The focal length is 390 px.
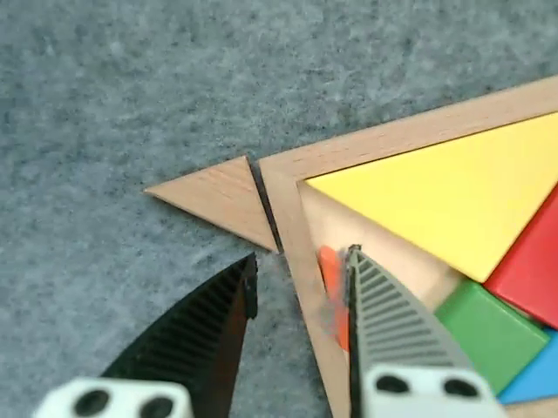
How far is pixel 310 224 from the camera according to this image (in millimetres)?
136

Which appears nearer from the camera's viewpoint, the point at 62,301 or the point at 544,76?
the point at 544,76

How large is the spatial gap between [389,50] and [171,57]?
0.231 feet

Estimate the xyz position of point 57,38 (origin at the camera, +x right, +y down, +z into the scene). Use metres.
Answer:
(-0.073, -0.056, 0.129)

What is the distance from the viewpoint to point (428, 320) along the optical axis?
0.093m

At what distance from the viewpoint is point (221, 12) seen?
12.6 cm

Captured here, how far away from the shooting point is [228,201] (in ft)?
0.424

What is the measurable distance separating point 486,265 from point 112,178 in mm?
129

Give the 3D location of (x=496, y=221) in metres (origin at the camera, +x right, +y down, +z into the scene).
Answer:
(0.070, 0.004, 0.127)

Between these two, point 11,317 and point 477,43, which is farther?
point 11,317

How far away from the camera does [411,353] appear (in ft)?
0.272

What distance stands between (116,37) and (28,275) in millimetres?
91

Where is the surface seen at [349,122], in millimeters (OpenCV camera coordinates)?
(23, -29, 131)

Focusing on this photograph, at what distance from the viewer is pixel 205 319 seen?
99 mm

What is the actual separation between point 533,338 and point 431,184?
6.5 centimetres

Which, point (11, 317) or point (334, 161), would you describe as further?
point (11, 317)

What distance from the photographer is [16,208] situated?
141mm

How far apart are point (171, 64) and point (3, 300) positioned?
10.8 centimetres

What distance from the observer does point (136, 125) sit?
0.438ft

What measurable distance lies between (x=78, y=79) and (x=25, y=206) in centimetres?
4.9

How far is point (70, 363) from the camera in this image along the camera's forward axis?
0.152 metres

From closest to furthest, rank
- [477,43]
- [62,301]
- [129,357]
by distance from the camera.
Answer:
1. [129,357]
2. [477,43]
3. [62,301]

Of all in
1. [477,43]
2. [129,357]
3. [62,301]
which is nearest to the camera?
[129,357]
